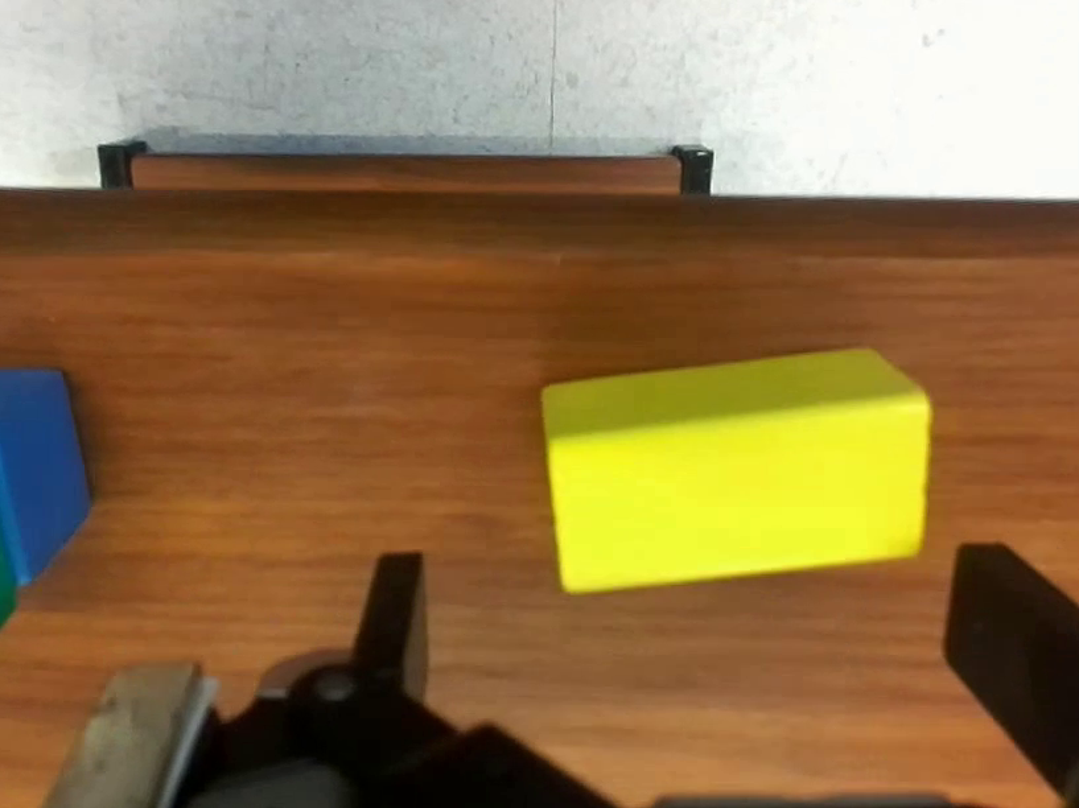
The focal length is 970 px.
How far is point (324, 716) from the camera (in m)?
0.108
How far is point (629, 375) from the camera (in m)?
0.178
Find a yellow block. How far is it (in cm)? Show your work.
Pixel: (741, 464)
Edge pixels: (549, 491), (929, 447)
Span in the image = √((929 - 549)² + (491 - 447)²) = 383 px
Physical span ≈ 6.1 cm
Distance = focal length · physical span / span in the image = 970 · 6.1 / 383 = 15.4 cm
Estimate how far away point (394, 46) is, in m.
0.880
